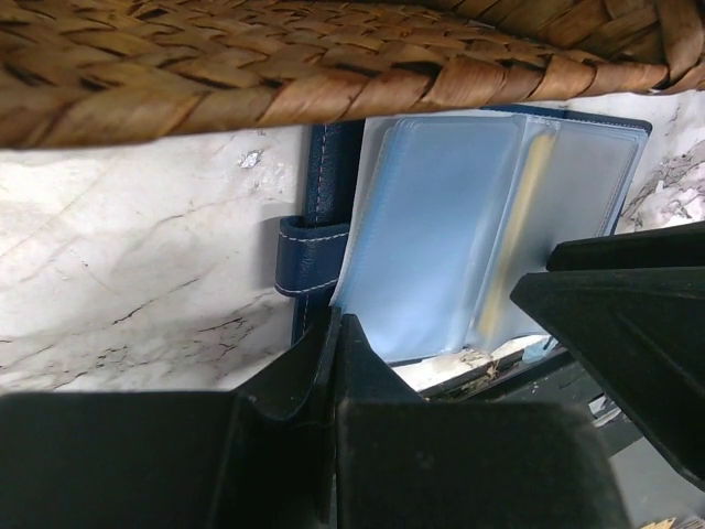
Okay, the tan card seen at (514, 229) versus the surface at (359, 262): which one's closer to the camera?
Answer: surface at (359, 262)
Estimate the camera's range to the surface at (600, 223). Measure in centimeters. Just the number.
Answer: 19.7
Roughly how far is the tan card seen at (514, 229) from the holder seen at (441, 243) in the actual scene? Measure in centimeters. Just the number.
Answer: 3.8
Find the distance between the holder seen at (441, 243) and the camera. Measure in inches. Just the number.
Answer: 6.2
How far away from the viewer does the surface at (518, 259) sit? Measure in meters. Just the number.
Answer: 0.182
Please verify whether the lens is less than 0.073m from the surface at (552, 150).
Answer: No
